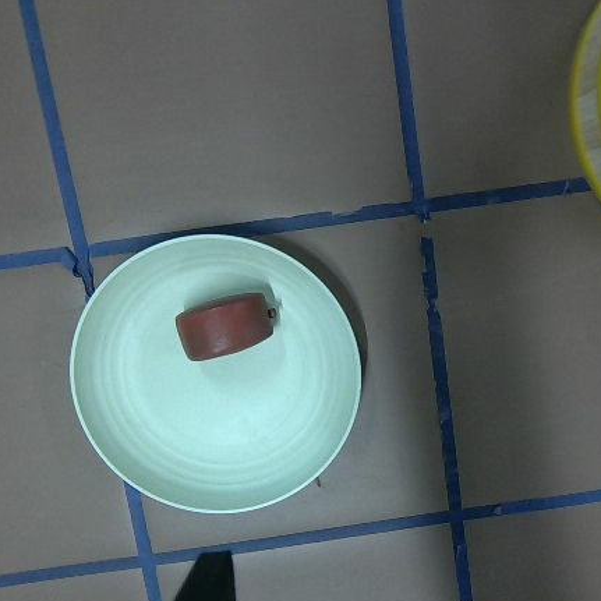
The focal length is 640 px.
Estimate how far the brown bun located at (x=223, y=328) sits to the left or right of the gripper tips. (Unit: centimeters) left by 11.4cm
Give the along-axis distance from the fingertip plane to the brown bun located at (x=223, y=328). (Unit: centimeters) 26.9cm
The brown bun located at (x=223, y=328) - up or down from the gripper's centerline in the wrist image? up
